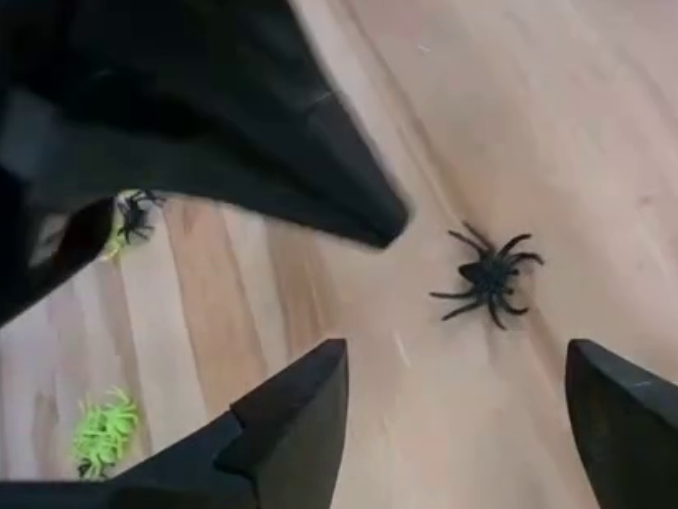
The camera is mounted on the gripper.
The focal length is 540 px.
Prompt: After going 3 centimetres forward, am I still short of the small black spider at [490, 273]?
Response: Yes.

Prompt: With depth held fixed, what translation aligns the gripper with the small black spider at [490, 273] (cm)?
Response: 1.0 centimetres to the right, 0.3 centimetres up.

